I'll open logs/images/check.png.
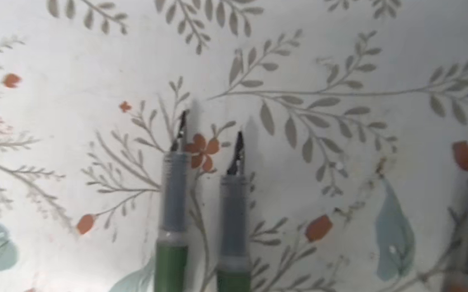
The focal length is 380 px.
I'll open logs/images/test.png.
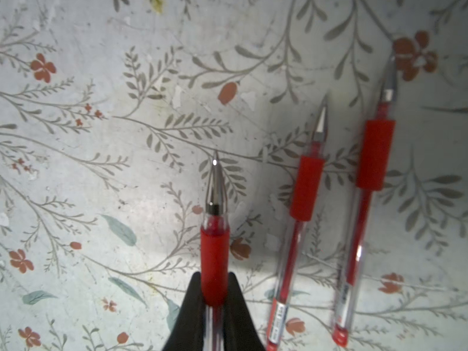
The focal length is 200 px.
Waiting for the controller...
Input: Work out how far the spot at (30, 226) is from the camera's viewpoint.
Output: 4.8 inches
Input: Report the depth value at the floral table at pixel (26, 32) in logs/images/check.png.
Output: 5.5 inches
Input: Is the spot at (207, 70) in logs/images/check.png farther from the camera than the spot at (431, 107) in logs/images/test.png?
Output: yes
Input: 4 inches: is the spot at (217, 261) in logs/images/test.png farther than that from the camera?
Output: no
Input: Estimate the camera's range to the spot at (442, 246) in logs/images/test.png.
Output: 4.4 inches
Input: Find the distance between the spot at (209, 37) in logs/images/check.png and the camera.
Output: 5.7 inches
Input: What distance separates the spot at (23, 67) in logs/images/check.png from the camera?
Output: 5.5 inches
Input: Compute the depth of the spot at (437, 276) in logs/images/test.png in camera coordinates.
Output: 4.5 inches
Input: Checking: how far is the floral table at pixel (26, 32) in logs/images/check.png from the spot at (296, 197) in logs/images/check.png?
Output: 4.7 inches
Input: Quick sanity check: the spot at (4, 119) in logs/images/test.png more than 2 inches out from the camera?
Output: yes
